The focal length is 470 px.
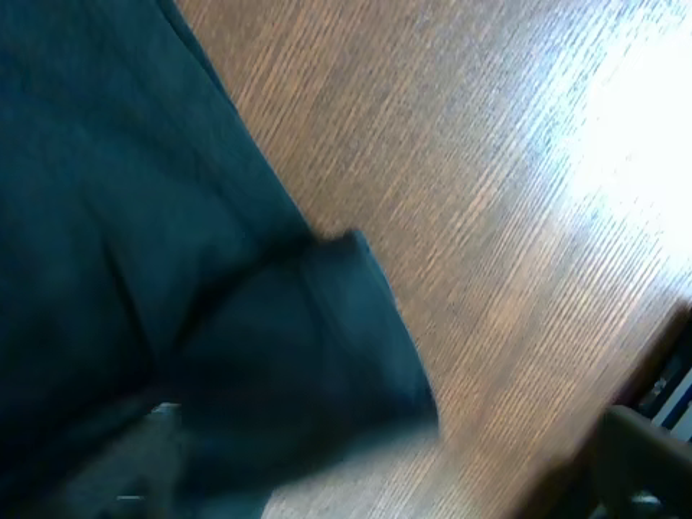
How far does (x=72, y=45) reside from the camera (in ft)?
0.67

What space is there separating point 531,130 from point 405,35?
0.234 feet

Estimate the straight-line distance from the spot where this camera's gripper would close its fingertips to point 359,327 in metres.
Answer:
0.14

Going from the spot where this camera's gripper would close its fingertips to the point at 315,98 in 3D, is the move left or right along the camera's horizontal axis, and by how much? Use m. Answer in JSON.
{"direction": "left", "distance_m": 0.021}

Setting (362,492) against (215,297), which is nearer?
(215,297)

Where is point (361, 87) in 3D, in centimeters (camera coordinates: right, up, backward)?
(0.7, 7.6, -20.6)

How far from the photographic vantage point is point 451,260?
226mm

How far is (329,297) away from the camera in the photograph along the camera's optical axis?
226mm

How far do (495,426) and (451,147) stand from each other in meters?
0.15

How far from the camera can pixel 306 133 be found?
0.694 feet

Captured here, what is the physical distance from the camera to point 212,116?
21.0cm

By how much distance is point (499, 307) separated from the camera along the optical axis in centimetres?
23.3

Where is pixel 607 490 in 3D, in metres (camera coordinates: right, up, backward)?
(0.050, -0.044, -0.084)

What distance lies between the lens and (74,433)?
0.25 meters

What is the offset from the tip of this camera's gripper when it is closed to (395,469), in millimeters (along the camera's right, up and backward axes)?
(20, -82, -163)

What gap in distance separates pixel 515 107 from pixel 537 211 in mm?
50

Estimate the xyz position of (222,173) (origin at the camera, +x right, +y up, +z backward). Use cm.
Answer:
(-5.5, 3.9, -21.6)

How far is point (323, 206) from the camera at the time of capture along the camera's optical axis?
0.22 m

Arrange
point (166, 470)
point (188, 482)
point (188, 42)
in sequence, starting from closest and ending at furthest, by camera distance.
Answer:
point (166, 470)
point (188, 42)
point (188, 482)

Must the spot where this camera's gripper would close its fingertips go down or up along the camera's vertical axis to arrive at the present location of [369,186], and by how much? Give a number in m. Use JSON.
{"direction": "up", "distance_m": 0.068}

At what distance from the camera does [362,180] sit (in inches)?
8.54

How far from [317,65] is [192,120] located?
0.197 feet

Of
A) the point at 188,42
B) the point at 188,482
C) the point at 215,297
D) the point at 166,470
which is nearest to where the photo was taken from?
the point at 166,470

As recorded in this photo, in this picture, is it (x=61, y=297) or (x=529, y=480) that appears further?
(x=529, y=480)

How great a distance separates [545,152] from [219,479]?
23.4cm

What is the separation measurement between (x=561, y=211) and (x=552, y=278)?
0.113 ft

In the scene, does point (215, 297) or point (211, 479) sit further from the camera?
point (211, 479)
